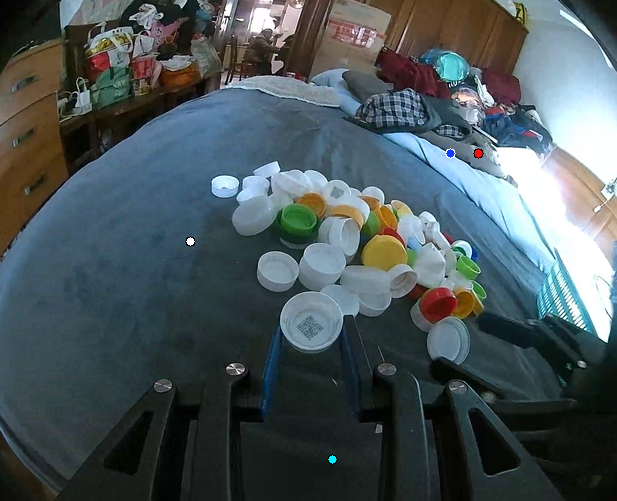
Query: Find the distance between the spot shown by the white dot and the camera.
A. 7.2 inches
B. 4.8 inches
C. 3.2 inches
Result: A. 7.2 inches
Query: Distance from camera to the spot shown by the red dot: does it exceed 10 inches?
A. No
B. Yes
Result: B. Yes
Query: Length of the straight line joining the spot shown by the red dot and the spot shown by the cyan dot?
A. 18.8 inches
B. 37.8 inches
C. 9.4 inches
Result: B. 37.8 inches
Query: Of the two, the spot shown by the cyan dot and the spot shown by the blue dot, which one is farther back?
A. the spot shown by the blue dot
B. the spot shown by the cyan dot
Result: A. the spot shown by the blue dot
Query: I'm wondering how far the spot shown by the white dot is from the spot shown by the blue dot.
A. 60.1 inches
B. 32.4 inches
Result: B. 32.4 inches
